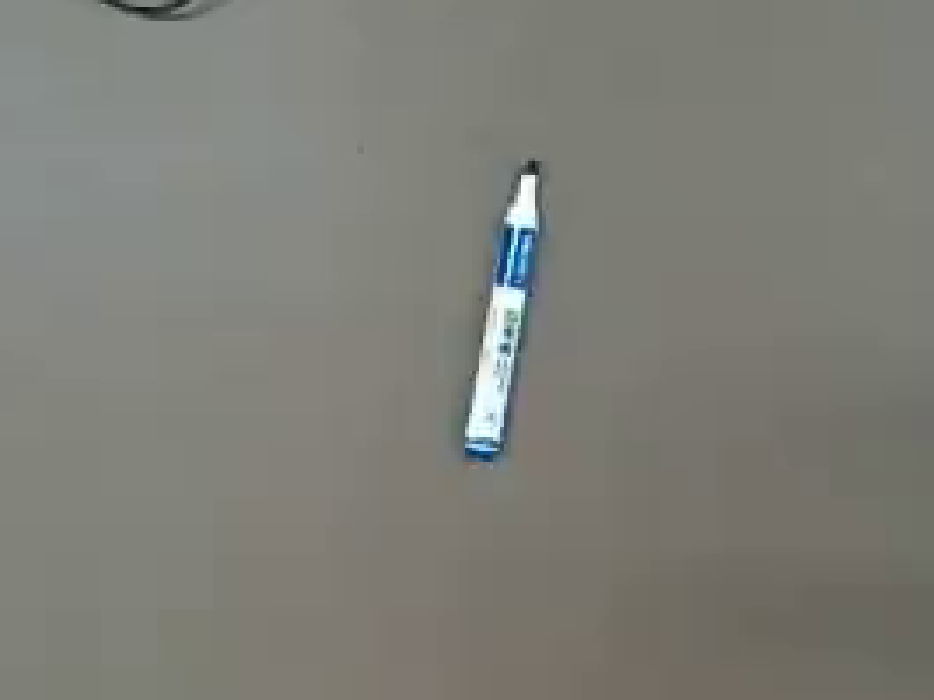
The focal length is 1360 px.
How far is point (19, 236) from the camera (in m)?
0.625
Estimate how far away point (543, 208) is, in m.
0.619
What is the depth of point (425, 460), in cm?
63.7
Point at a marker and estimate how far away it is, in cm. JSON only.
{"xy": [501, 309], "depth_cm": 61.4}
